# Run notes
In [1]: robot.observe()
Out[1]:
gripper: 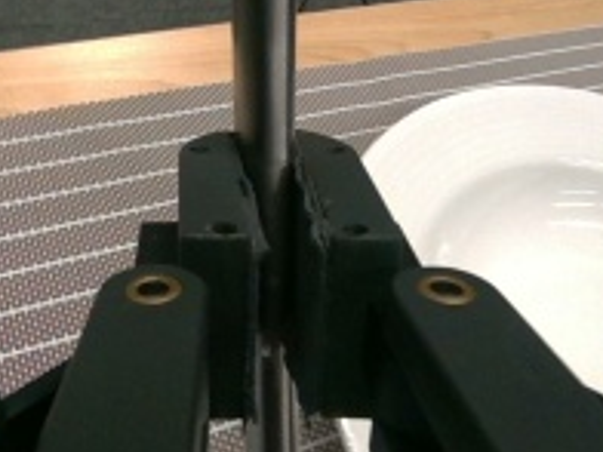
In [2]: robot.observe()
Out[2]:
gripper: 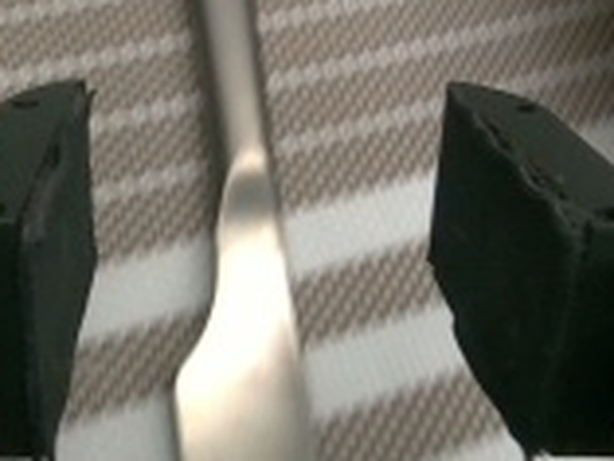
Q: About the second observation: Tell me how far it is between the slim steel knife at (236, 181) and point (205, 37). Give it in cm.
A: Roughly 2.9 cm.
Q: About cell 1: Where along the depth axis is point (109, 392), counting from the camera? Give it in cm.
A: Roughly 5.9 cm.
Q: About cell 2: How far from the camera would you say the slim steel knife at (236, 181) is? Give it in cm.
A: Roughly 14.7 cm.
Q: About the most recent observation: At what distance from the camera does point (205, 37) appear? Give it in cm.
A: Roughly 15.3 cm.
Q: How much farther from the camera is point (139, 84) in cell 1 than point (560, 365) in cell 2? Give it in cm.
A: 19.4 cm.
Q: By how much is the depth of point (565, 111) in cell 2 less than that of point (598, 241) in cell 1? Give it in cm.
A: 8.4 cm.
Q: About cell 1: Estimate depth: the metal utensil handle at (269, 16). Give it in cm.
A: Roughly 9.2 cm.
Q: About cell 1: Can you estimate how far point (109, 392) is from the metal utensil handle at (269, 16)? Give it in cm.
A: Roughly 5.6 cm.
